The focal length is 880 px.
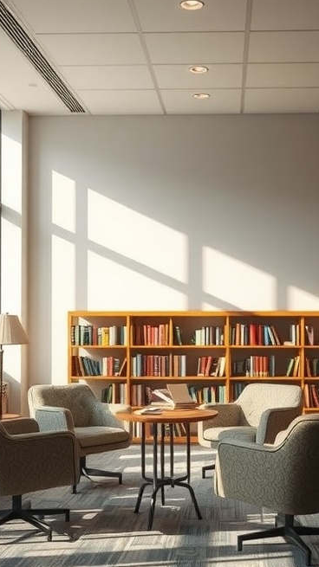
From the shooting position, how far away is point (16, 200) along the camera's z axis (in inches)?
413

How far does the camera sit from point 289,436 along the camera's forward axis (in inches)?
206

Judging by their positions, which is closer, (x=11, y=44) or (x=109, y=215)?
(x=11, y=44)

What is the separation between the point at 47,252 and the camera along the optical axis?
10698 millimetres

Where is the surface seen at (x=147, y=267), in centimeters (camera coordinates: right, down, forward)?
(-14, -19, 1061)

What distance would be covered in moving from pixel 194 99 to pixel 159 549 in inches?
224

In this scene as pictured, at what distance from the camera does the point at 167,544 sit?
5771 mm

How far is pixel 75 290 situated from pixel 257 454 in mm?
5558

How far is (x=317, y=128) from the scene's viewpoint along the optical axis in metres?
10.5

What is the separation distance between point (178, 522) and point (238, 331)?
160 inches

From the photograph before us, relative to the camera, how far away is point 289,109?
10.4 metres

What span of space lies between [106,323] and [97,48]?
147 inches

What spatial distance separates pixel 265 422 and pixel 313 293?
3.81m

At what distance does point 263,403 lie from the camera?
8.02 meters

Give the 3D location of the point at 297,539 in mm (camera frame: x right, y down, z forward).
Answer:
(851, 1577, 5492)

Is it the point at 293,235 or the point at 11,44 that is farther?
the point at 293,235

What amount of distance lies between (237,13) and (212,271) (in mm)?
4100

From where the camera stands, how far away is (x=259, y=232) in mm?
10545

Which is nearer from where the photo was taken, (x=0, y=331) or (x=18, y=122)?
(x=0, y=331)

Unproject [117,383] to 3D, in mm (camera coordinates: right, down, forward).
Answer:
(-494, 1179, 10406)

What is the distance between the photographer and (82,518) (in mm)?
6492
